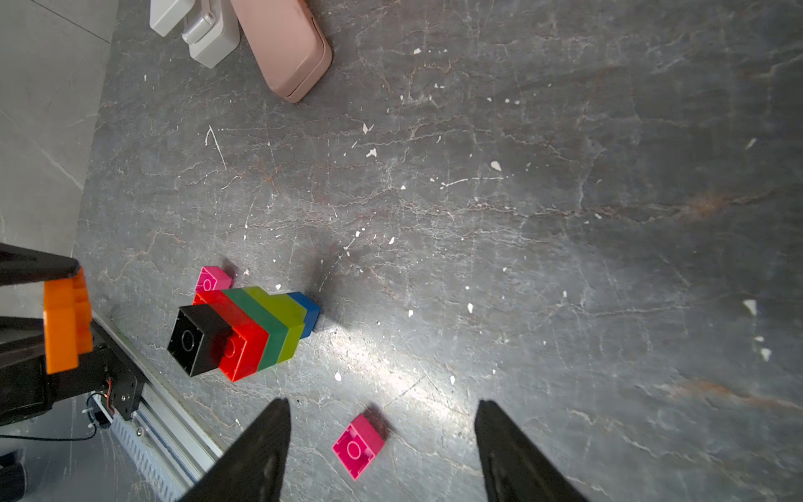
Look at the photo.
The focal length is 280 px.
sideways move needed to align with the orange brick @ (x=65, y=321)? 16.0 centimetres to the left
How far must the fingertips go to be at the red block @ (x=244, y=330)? ~15.2 centimetres
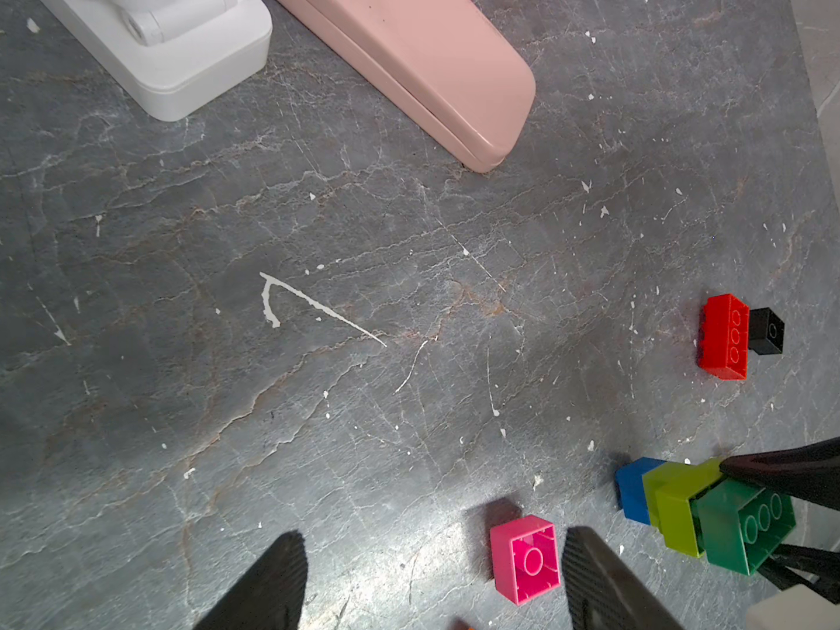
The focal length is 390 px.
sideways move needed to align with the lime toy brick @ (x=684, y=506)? 14.0 centimetres to the right
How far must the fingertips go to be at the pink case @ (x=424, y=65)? ~21.4 centimetres
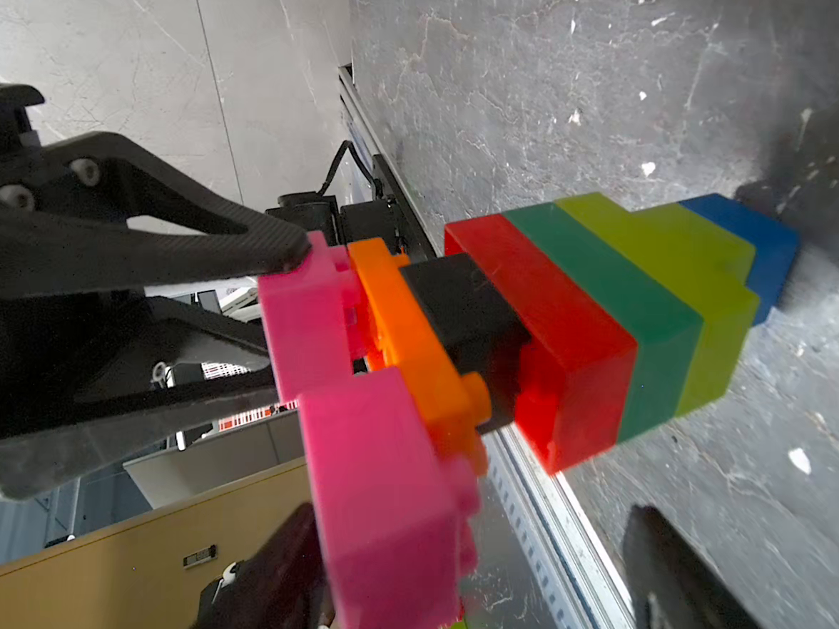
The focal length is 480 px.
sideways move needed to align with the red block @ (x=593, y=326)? 2.7 centimetres to the right
